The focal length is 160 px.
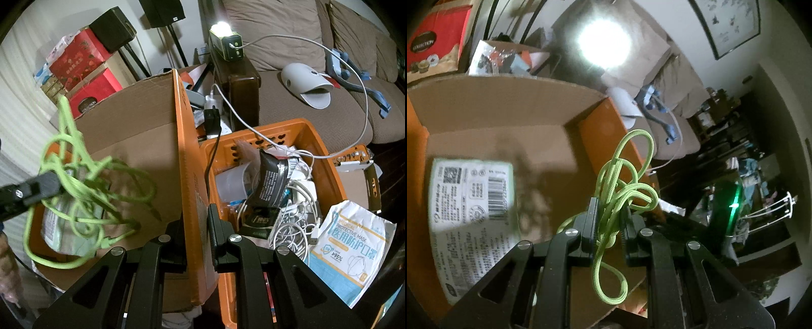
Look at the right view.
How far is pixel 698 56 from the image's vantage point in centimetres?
124.5

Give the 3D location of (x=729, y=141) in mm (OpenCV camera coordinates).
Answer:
(3184, -561, 3157)

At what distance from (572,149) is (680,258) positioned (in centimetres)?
23.7

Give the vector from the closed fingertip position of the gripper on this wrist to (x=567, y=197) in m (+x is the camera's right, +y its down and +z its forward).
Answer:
(-0.060, 0.016, 0.093)

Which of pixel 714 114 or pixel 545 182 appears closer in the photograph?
pixel 545 182

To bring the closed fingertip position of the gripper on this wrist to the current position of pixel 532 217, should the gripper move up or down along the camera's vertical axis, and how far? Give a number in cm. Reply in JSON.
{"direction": "down", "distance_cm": 3.5}

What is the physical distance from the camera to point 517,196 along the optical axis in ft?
0.579

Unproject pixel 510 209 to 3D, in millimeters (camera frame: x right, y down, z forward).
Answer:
(-78, 37, 103)

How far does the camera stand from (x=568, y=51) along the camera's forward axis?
51.5 centimetres

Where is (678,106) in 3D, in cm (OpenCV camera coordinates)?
(77.8, -61.8, 152.3)

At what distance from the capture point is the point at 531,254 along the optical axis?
2.45 inches

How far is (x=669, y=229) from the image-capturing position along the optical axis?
17.7 cm

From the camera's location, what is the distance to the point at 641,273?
15.0 cm

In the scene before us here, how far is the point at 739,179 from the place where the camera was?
4.371 ft

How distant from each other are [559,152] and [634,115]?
516 millimetres

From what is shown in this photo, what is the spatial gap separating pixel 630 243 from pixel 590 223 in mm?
28

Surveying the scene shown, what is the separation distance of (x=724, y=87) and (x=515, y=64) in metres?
3.179

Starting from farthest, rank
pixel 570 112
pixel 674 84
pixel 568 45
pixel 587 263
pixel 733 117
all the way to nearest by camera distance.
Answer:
pixel 733 117
pixel 674 84
pixel 568 45
pixel 570 112
pixel 587 263

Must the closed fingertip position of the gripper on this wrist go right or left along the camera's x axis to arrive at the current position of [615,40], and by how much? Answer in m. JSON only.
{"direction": "right", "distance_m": 0.035}

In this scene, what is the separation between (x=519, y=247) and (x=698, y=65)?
213.7 centimetres

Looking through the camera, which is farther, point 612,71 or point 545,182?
point 612,71

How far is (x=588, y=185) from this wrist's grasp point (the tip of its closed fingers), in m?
0.130

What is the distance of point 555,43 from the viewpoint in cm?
57.3

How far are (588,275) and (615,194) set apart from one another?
0.491 feet

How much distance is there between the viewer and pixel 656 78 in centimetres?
108.3

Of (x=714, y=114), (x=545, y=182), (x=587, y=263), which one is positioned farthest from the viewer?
(x=714, y=114)

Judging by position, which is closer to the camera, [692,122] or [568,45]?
[568,45]
